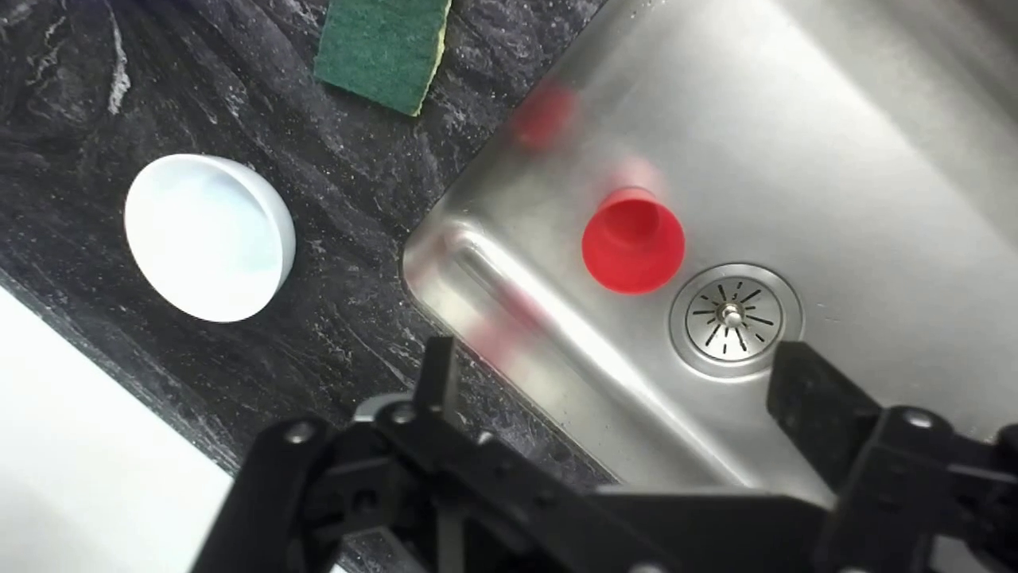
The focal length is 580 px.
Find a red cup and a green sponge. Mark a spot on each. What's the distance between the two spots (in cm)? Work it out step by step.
Red cup: at (634, 239), depth: about 52.4 cm
Green sponge: at (383, 34), depth: about 35.1 cm
Offset in the image plane: about 21.7 cm
Depth offset = 52.4 - 35.1 = 17.3 cm
Straight-line distance = sqrt(offset in the image plane^2 + depth offset^2) = sqrt(21.7^2 + 17.3^2) = 27.8 cm
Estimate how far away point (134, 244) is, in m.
0.401
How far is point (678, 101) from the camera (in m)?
0.481
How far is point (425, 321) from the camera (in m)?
0.435
